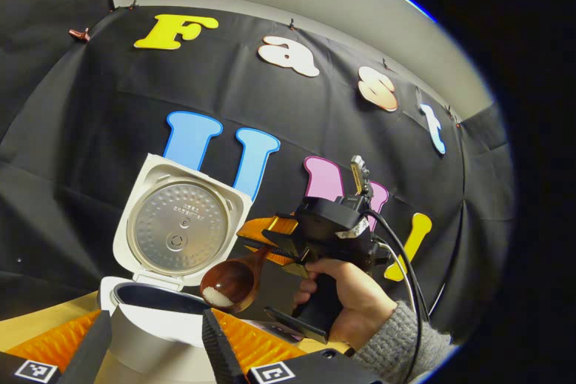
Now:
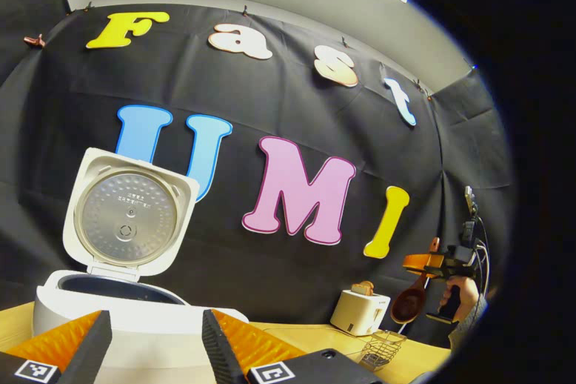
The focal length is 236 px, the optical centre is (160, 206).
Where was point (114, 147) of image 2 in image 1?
[162, 153]
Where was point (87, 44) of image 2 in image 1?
[135, 43]
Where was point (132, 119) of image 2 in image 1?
[181, 126]
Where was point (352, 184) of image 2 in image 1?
[384, 209]
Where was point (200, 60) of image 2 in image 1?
[250, 71]
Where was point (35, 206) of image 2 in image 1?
[71, 204]
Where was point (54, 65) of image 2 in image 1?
[100, 62]
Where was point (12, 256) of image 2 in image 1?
[42, 253]
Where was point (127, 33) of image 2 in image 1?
[176, 36]
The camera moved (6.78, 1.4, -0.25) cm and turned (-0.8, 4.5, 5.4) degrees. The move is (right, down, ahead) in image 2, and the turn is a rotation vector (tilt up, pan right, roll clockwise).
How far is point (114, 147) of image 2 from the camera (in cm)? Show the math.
Match in image 1: (162, 153)
Lens distortion: too large to triangulate
Depth by eye: about 65.6 cm
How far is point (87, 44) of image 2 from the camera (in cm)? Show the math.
Match in image 1: (135, 43)
Lens distortion: too large to triangulate
Depth by eye: about 67.1 cm
